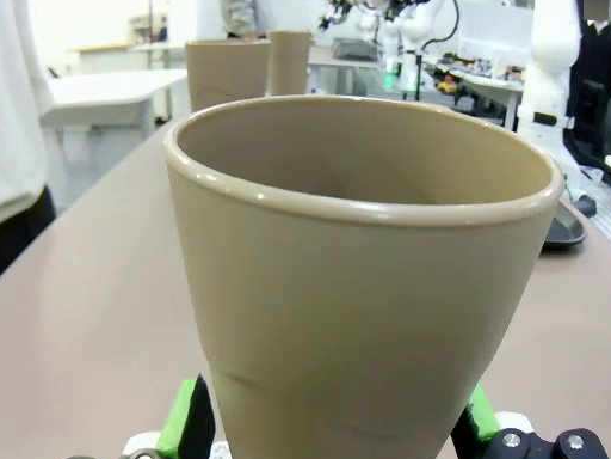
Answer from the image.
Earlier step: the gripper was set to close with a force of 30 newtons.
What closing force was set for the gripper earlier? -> 30 newtons
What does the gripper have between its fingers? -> A beige cup
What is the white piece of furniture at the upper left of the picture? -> It is a white table.
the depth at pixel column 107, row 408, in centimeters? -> 20.4 centimeters
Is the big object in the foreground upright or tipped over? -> It is standing upright with its open top facing up.
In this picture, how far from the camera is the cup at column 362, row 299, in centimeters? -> 5.9 centimeters
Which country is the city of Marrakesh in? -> Morocco
